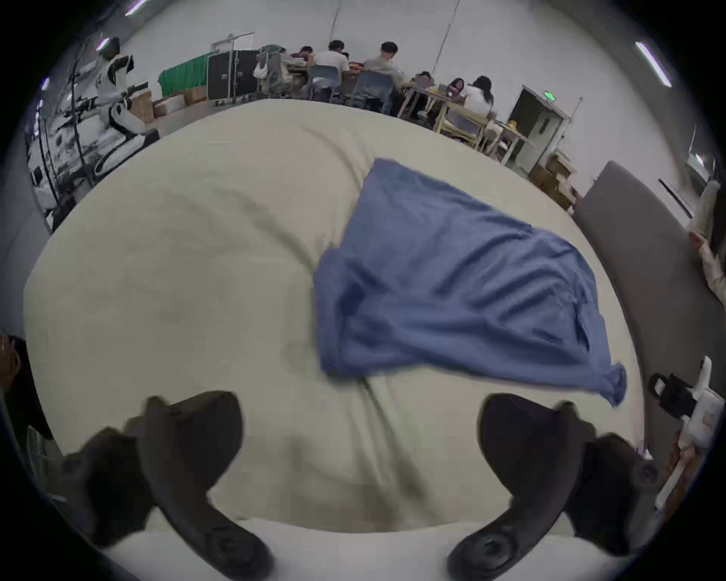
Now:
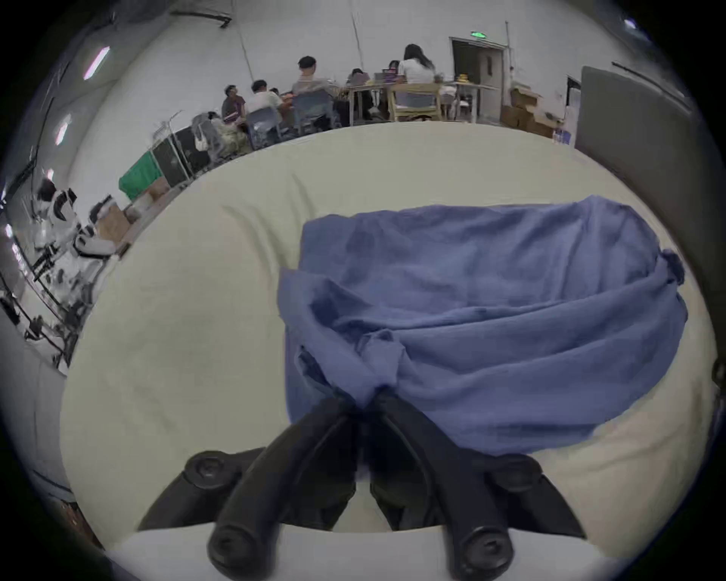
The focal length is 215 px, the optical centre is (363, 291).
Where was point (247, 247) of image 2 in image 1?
[330, 154]
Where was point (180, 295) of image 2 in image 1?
[265, 158]
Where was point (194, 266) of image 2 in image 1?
[277, 148]
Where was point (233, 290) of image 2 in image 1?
[321, 169]
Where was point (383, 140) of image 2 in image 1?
[429, 140]
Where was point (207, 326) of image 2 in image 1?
[298, 177]
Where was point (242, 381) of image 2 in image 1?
[329, 204]
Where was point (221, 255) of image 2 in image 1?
[306, 150]
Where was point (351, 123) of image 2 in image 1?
[398, 115]
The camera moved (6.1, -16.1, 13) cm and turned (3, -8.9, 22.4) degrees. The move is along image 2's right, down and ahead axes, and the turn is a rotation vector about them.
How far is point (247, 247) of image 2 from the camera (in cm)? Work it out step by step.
In image 1: (330, 154)
Lens distortion: too large to triangulate
Estimated depth ≈ 28.0 cm
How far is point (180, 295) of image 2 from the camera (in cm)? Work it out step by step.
In image 1: (265, 158)
Lens distortion: too large to triangulate
Estimated depth ≈ 24.6 cm
